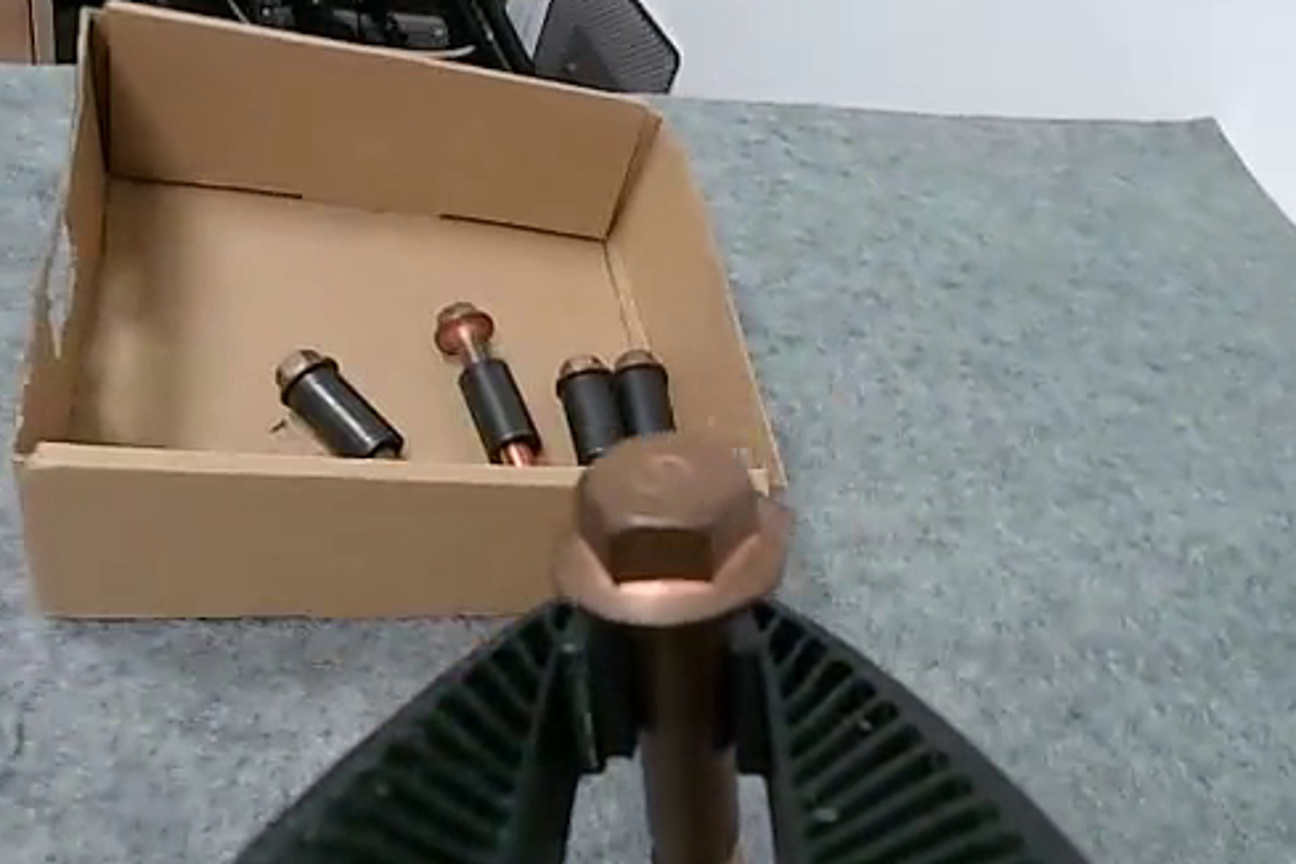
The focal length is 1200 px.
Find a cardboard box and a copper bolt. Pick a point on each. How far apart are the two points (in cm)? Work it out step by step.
Cardboard box: at (279, 194), depth ≈ 45.4 cm
Copper bolt: at (674, 547), depth ≈ 11.2 cm
Offset in the image plane ≈ 18.4 cm
Depth offset = 45.4 - 11.2 = 34.2 cm
Total distance = √(offset in the image plane² + depth offset²) = √(18.4² + 34.2²) = 38.8 cm
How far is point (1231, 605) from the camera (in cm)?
44.1
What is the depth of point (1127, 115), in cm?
71.8
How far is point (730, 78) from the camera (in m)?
1.011
